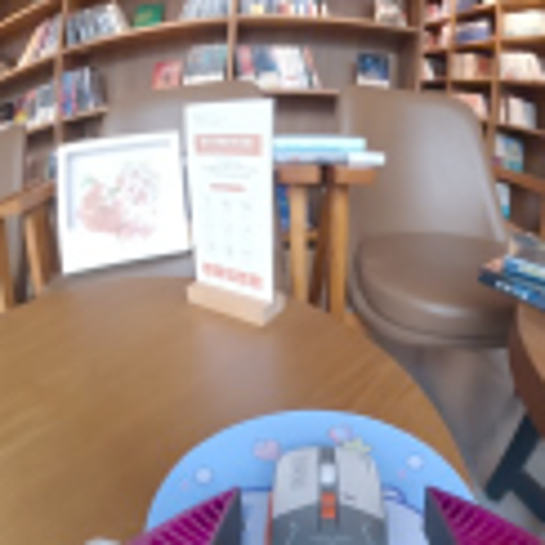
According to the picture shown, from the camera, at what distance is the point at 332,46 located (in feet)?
5.888

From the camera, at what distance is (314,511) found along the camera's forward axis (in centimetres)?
15.7

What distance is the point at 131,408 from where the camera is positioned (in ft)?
0.922

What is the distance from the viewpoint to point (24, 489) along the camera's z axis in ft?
0.662

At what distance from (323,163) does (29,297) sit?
837 millimetres

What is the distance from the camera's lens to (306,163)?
670 millimetres

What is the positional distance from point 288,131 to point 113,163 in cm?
133.8

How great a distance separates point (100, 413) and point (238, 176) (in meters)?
0.235

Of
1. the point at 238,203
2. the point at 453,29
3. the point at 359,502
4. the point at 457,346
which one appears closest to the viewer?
the point at 359,502

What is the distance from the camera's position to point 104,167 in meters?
0.786

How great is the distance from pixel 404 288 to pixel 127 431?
54.7cm

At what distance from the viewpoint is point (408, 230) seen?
0.989 metres

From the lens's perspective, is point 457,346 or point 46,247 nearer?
point 457,346

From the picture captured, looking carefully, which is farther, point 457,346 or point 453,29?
point 453,29

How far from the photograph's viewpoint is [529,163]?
237.0 centimetres

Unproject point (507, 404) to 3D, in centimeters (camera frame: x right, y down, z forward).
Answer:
(70.8, 38.1, 98.4)

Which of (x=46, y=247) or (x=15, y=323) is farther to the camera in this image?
(x=46, y=247)

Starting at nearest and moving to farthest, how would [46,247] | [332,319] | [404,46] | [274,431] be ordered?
1. [274,431]
2. [332,319]
3. [46,247]
4. [404,46]

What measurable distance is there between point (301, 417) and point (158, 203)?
675 millimetres

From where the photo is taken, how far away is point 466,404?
1009 millimetres

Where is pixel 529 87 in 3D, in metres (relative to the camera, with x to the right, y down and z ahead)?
(1.664, -1.411, 2.054)

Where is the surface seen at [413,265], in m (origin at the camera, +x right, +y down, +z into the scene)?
(0.286, -0.020, 0.770)

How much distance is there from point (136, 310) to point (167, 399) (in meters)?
0.164
